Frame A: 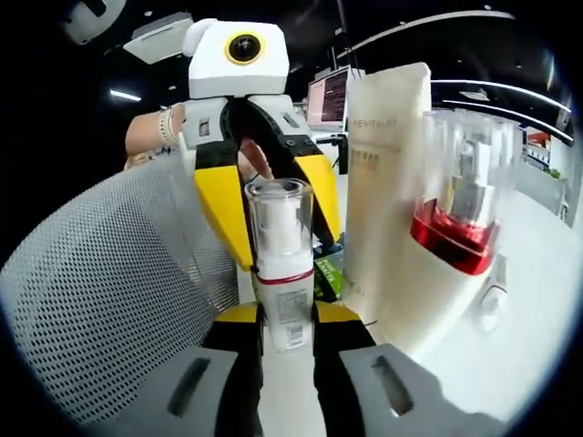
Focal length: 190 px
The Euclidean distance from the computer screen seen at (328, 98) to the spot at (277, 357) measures 0.748 metres.
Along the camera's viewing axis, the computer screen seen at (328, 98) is 0.605 metres out.
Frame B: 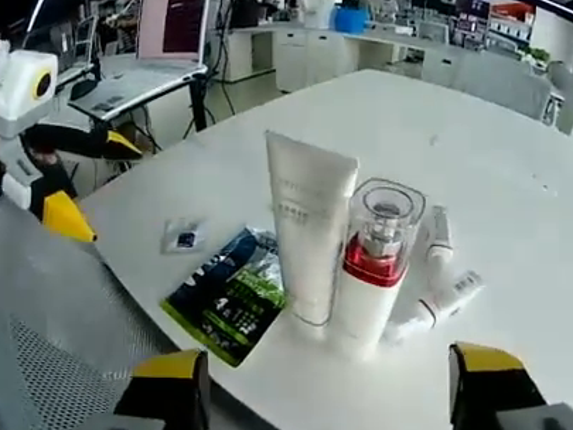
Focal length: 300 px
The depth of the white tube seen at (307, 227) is 0.178 metres.
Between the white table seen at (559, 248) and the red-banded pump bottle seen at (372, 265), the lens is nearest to the red-banded pump bottle.
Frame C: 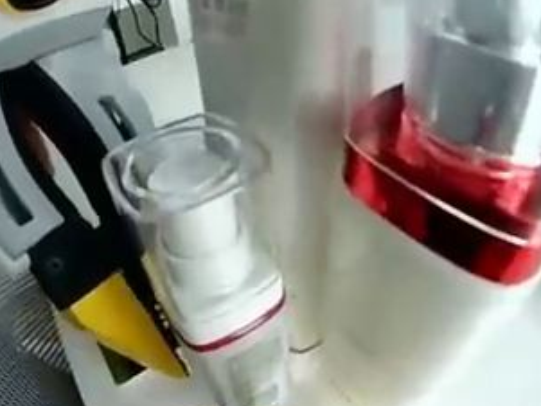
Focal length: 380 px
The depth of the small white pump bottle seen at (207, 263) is 0.068 metres.
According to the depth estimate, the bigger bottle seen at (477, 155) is 0.044 metres from the camera.
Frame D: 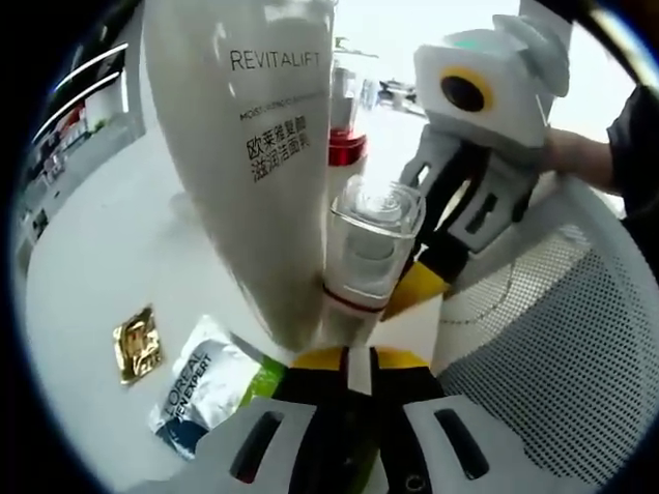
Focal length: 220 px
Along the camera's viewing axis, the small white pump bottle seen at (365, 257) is 0.068 metres out.
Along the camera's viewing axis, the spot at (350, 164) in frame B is 0.142 metres out.
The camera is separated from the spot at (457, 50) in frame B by 2.208 metres.
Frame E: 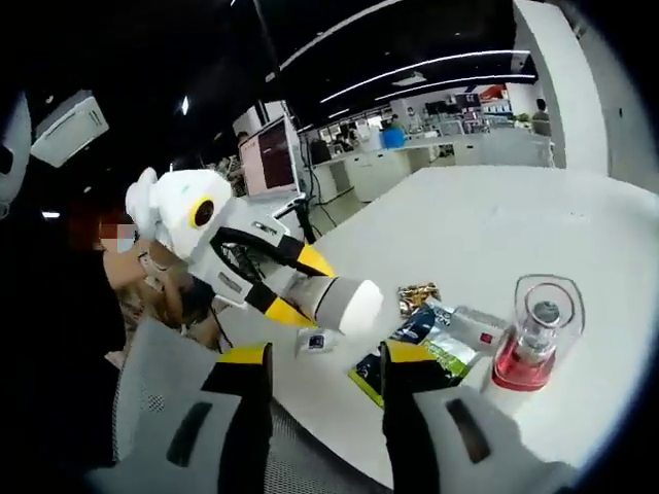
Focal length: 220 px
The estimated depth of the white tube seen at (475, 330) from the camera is 0.193 metres.
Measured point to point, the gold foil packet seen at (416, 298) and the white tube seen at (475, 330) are 0.113 metres apart.
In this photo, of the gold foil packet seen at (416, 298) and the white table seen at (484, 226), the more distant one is the white table.
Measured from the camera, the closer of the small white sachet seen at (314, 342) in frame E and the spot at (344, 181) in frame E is the small white sachet seen at (314, 342) in frame E.
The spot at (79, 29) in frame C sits 0.111 metres from the camera.
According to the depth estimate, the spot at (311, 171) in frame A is 0.094 metres from the camera.
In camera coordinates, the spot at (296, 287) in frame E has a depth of 0.203 metres.
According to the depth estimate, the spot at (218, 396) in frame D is 0.111 metres from the camera.
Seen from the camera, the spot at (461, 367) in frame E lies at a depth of 0.174 metres.
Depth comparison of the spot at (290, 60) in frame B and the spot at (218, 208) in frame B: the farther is the spot at (290, 60) in frame B.
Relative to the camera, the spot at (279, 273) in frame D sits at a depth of 0.069 metres.
